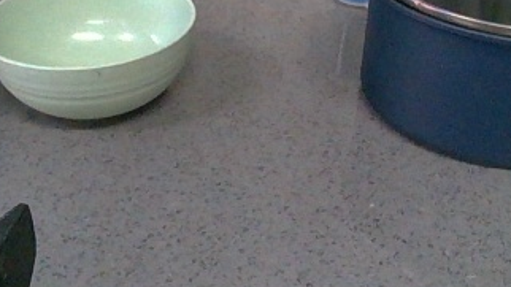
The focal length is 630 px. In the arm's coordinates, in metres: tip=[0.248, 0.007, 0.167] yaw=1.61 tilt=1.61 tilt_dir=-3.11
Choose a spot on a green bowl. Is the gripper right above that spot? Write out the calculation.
Green bowl: pixel (88, 48)
Spot straight below the gripper: below the image
Gap right in the image ≈ -0.114 m
Gap up in the image ≈ 0.330 m
Image right, in the arm's axes = (cos(yaw), sin(yaw)) = (cos(1.61), sin(1.61)) = (-0.039, 0.999)
Image up, in the arm's axes = (-sin(yaw), cos(yaw)) = (-0.999, -0.039)
Move = gap right × image right + gap up × image up = -0.114 × (-0.039, 0.999) + 0.330 × (-0.999, -0.039) = (-0.325, -0.127) m
New position = tip + move = (0.248, 0.007) + (-0.325, -0.127) = (-0.077, -0.120) m
Distance to move = √((-0.325)² + (-0.127)²) = 0.349 m
Lined up (within 0.02 m)? 0.349 ≥ 0.02, so no
